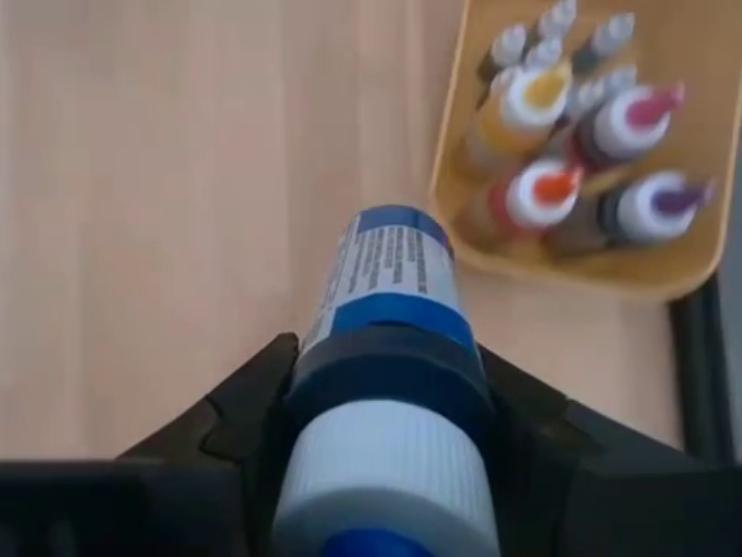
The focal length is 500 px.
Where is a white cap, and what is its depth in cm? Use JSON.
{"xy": [385, 472], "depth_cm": 5.9}
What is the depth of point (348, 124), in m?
0.333
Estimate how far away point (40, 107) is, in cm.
33.9
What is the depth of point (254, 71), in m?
0.338
